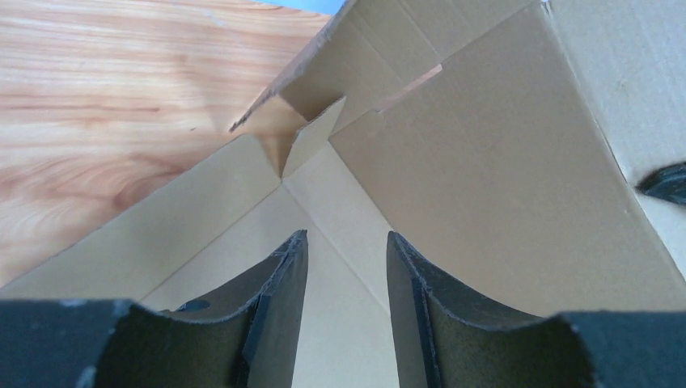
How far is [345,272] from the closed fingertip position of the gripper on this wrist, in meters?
0.143

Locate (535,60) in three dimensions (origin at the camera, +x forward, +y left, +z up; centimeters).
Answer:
(17.9, -9.6, 7.1)

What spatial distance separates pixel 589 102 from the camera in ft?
0.569

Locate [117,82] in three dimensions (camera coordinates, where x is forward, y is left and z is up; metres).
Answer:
(0.221, 0.148, 0.073)

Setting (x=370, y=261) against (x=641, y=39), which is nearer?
(x=641, y=39)

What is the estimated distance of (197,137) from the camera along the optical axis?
0.242m

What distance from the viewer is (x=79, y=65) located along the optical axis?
21.1cm

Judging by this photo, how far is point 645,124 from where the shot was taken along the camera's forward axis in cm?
16.8

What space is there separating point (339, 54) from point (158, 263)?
0.174m

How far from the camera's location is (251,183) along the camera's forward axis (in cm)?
25.3

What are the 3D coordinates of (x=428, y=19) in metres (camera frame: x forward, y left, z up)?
(0.194, -0.044, 0.099)

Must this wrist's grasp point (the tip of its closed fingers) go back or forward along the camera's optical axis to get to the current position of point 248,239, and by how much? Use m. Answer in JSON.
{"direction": "forward", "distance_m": 0.098}

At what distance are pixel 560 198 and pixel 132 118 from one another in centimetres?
26.9

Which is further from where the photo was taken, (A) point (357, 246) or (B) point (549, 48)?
(A) point (357, 246)

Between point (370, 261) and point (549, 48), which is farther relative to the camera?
point (370, 261)

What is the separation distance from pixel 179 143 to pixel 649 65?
26.5 centimetres

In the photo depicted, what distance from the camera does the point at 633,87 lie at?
165 mm

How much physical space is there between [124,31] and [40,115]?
0.077 m

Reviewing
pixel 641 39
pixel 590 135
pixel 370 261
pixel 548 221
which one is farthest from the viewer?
pixel 370 261

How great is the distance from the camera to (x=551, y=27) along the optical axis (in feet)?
0.554

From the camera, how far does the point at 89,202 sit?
0.201 metres

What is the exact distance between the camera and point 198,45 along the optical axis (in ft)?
0.835

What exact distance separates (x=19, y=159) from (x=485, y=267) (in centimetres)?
30.5

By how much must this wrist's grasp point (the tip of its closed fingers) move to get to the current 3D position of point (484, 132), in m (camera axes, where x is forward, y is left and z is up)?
(0.064, -0.084, 0.057)

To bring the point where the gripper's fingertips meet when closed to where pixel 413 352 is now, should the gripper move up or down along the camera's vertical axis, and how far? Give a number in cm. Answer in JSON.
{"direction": "down", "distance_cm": 2.1}

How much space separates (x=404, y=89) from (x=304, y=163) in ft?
0.321

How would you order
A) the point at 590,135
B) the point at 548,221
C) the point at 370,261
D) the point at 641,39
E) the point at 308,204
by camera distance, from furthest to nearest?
the point at 370,261
the point at 308,204
the point at 548,221
the point at 590,135
the point at 641,39
